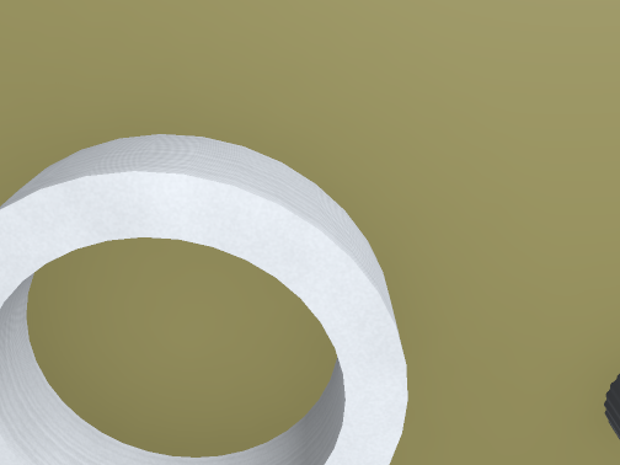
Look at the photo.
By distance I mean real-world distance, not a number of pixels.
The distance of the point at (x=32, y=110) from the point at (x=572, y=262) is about 123 mm.
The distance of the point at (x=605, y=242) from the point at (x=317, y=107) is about 71 mm.
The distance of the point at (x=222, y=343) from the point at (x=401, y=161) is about 62 mm.
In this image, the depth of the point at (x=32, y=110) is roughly 135 mm.
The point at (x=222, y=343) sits 159 mm from the camera.
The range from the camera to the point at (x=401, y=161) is 140 mm.
